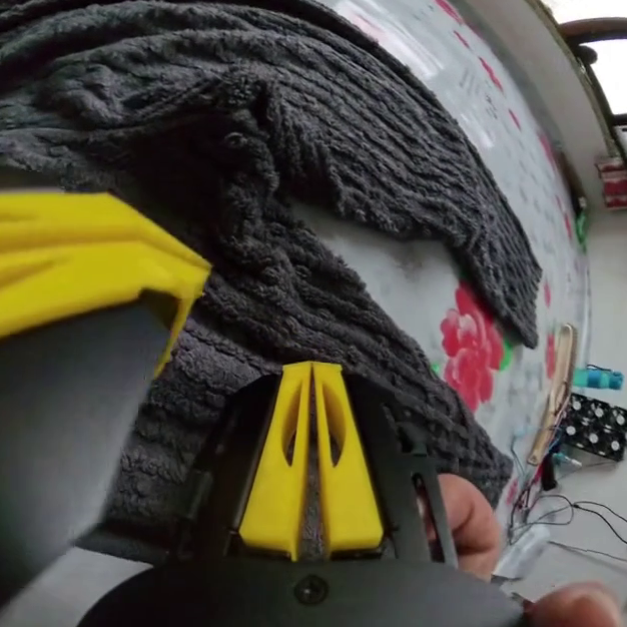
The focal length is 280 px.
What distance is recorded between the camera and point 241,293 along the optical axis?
192 mm

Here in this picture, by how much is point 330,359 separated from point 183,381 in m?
0.107

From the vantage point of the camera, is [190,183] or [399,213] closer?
[190,183]

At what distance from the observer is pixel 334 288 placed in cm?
23.7

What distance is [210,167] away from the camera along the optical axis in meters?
0.171

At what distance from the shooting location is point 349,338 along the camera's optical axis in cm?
23.3

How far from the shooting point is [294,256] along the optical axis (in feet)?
0.723

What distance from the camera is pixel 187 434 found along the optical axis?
0.169 metres

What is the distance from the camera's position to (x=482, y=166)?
0.442 m

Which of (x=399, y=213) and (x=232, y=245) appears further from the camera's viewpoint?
(x=399, y=213)

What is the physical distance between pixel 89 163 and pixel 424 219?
1.002 feet

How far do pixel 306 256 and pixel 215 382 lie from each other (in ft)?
0.386

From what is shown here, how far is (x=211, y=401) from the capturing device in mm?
175

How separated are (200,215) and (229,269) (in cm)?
4.4

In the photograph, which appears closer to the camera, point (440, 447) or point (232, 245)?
point (232, 245)

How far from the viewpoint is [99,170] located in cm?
15.2

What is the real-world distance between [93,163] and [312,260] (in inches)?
7.14

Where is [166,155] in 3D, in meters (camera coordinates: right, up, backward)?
(-0.095, 0.110, -0.162)

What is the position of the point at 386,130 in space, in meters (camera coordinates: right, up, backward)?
(0.087, 0.223, -0.303)

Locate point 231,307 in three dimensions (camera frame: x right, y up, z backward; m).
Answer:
(-0.055, 0.005, -0.187)
